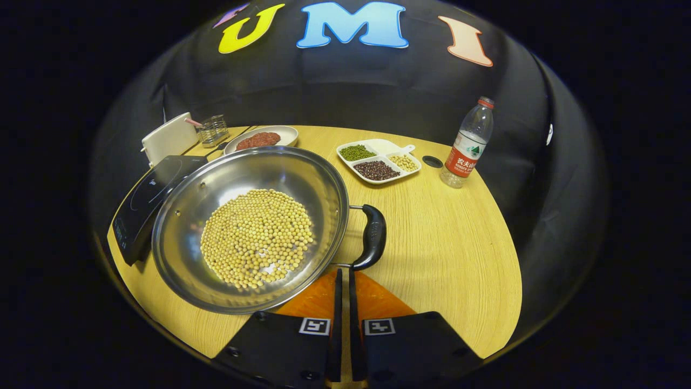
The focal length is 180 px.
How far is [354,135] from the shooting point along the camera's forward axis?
1.638 feet

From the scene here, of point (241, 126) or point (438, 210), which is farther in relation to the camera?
point (241, 126)

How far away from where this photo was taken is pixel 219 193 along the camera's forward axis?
0.775ft

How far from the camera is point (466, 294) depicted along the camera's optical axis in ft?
0.494

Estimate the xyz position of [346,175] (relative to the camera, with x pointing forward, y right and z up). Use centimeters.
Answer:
(33.6, -0.1, 5.0)

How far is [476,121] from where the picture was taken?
0.214m

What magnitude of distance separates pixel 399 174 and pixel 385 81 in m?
0.361

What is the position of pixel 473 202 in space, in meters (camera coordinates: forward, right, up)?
(0.283, 0.256, -0.009)

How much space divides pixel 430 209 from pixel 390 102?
0.406m

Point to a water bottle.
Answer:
(468, 143)

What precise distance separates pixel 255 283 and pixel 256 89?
0.708 m

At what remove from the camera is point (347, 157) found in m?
0.365

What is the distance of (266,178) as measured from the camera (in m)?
0.265

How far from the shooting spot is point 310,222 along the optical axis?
8.69 inches

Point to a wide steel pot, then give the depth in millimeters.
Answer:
(227,181), 244 millimeters

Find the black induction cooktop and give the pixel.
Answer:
[143,202]

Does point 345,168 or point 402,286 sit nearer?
point 402,286

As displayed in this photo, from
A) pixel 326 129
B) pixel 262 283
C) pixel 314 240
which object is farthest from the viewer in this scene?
pixel 326 129

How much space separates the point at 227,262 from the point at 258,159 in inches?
7.37

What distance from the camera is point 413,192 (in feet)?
0.990
